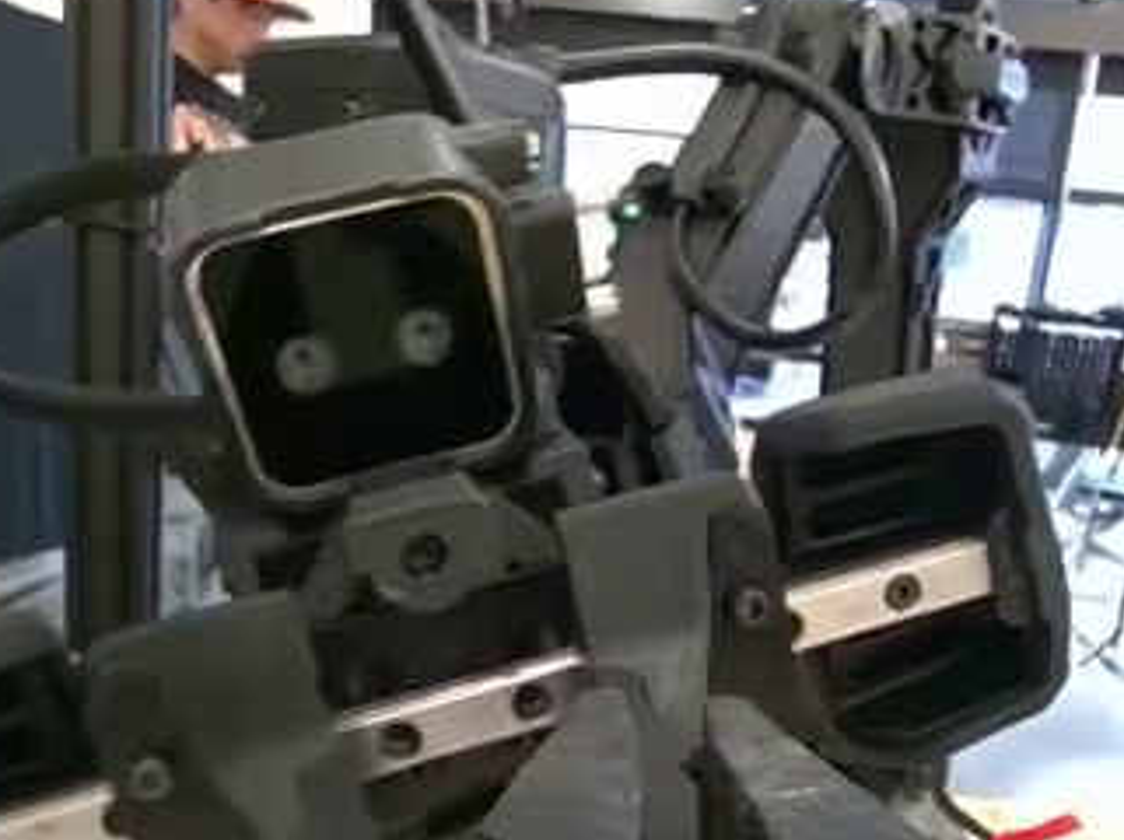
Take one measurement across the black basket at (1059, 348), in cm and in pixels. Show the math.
Actual size ~ 41.9 cm
Opposite edges: (1059, 313), (1059, 439)
Size in pixels = 439 - 313 = 126 px
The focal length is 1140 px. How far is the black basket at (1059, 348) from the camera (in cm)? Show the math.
Depth = focal length * actual size / size in pixels = 1140 * 41.9 / 126 = 379.1 cm
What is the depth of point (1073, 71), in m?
3.874
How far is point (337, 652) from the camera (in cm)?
16.4
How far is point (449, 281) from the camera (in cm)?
15.9
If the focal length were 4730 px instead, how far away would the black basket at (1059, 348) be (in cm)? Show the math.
Depth = focal length * actual size / size in pixels = 4730 * 41.9 / 126 = 1572.9 cm
